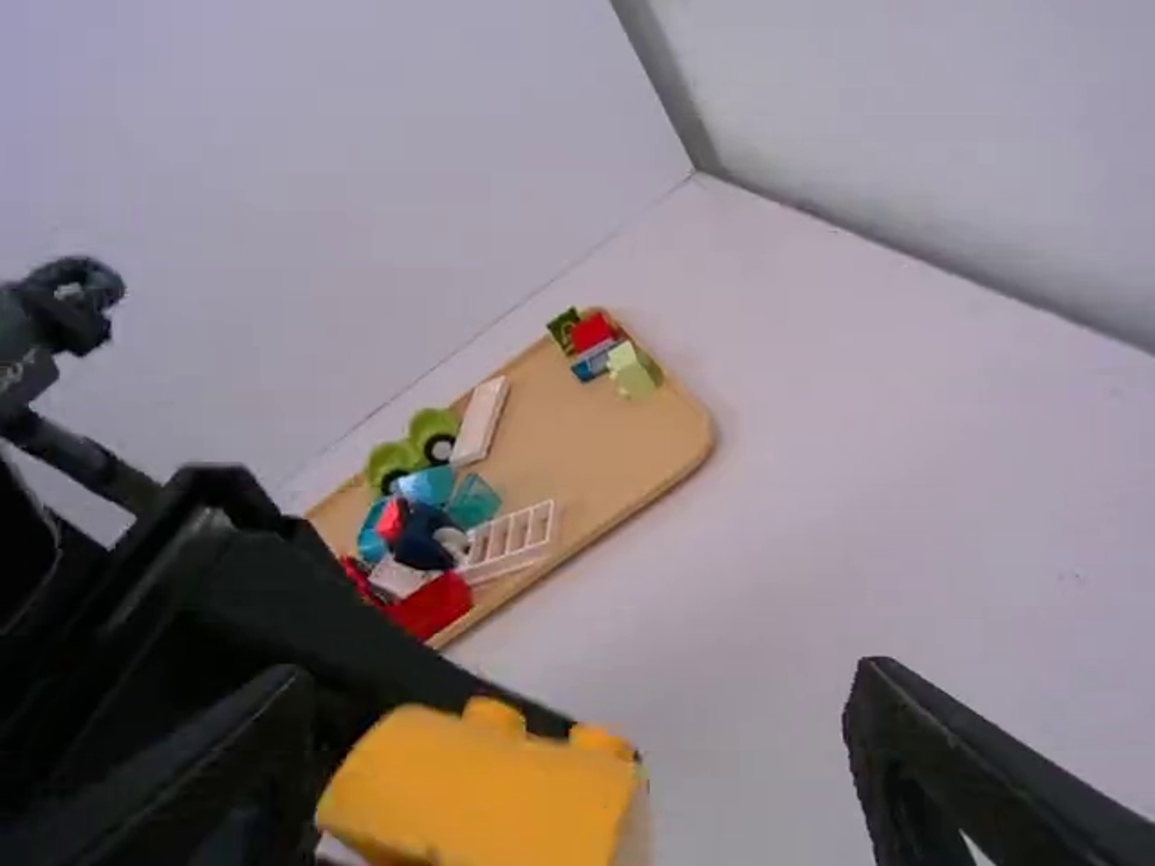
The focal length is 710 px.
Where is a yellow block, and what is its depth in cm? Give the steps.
Location: (479, 794)
Opposite edges: (331, 782), (641, 782)
Size in pixels = 641 - 331 = 310 px
Actual size ≈ 3.5 cm
Distance from the camera = focal length * actual size / size in pixels = 710 * 3.5 / 310 = 8.0 cm
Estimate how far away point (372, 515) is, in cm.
59.2
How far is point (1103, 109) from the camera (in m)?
0.311
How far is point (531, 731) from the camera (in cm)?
10.8
